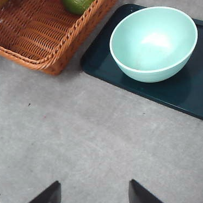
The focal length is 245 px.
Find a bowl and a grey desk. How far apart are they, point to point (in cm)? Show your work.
Bowl: pixel (154, 44), depth ~ 40.1 cm
Grey desk: pixel (79, 136), depth ~ 37.6 cm
Offset across the image ~ 19.3 cm
Depth offset = 40.1 - 37.6 = 2.5 cm
Total distance = sqrt(offset across the image**2 + depth offset**2) = sqrt(19.3**2 + 2.5**2) = 19.5 cm
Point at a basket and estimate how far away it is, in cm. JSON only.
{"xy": [32, 38], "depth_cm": 48.6}
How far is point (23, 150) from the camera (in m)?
0.390
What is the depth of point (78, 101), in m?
0.405
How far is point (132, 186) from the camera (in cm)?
11.3
